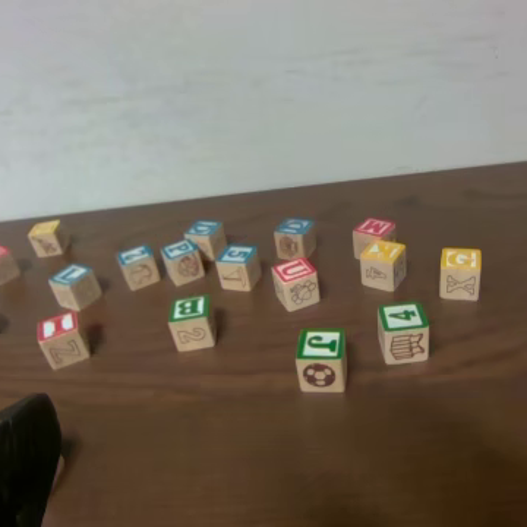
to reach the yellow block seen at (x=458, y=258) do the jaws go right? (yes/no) yes
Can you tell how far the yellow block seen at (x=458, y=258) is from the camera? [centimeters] I'd estimate 37.7 cm.
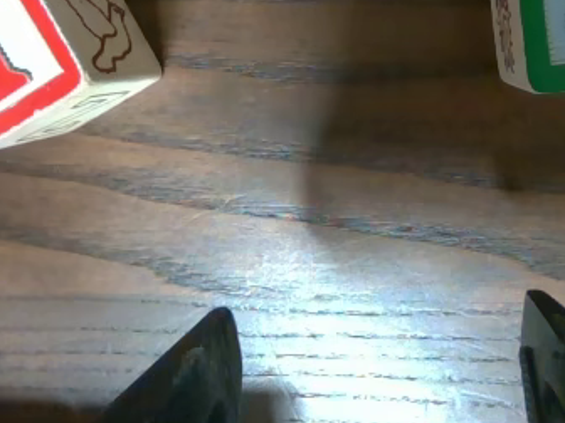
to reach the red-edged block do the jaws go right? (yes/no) no
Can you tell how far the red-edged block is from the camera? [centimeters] I'd estimate 9.3 cm.
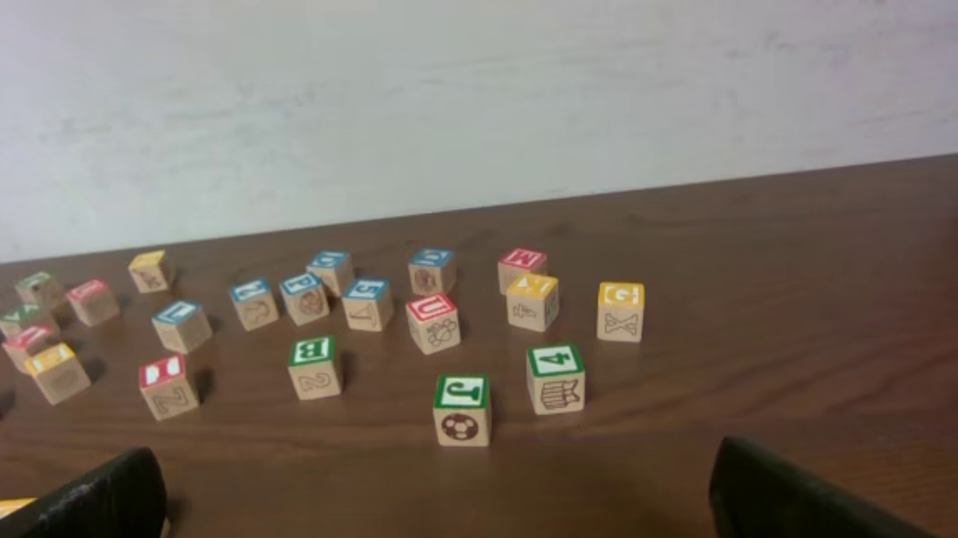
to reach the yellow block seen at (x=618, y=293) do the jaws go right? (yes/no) yes
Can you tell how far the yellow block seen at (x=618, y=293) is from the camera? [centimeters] I'd estimate 37.7 cm.
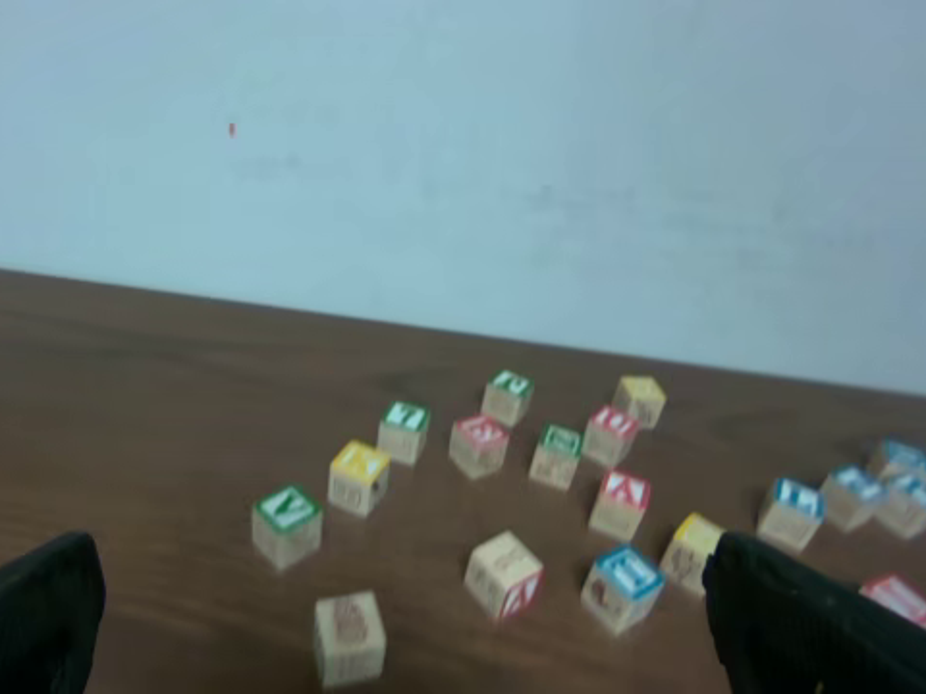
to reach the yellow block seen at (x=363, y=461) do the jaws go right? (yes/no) no
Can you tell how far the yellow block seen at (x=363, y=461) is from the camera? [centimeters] I'd estimate 40.7 cm.
